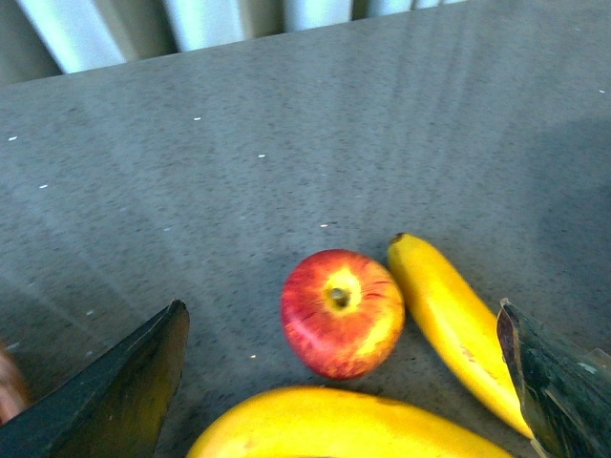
Which direction, left or right as seen in the image, should the apple at x=342, y=309 be nudged to get it farther from the banana at x=452, y=317?
left
If a push sent the apple at x=342, y=309 sliding away from the banana at x=452, y=317, which direction would it head from the camera's viewpoint, left or right?
left
